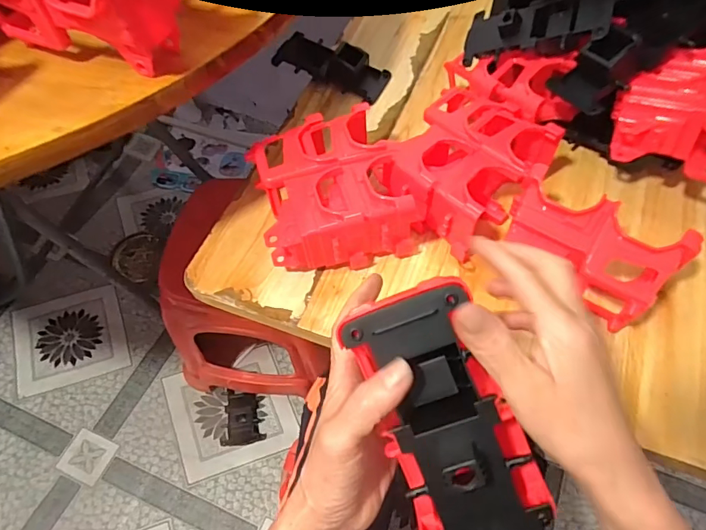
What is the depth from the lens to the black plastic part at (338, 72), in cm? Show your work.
Edges: (282, 43), (387, 85)
Physical size parallel to the image plane ≈ 14.8 cm
Size in pixels = √((387 − 282)² + (85 − 43)²) = 113 px
Focal length ≈ 470 px
Depth = focal length × physical size ÷ size in pixels = 470 × 14.8 ÷ 113 = 61.6 cm
